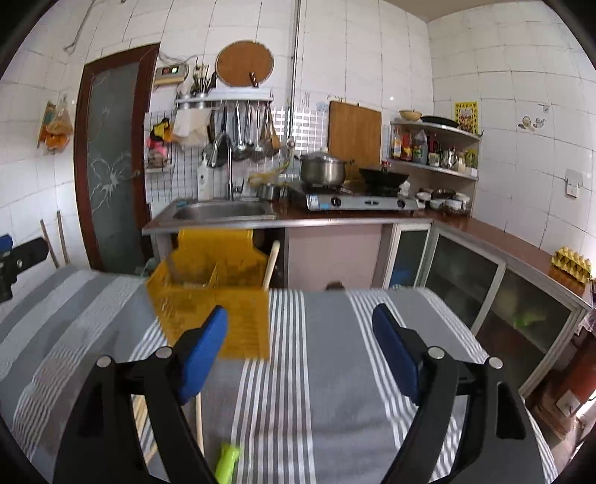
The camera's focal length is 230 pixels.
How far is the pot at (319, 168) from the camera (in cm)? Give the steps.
Physical size: about 23.8 cm
Edges: (300, 167), (345, 169)
Apparent size = sqrt((345 - 300)^2 + (169 - 167)^2) = 45 px
Depth = focal length * physical size / apparent size = 230 * 23.8 / 45 = 121.6 cm
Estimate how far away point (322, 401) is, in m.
0.23
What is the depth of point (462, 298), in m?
1.07
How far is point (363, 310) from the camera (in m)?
0.40
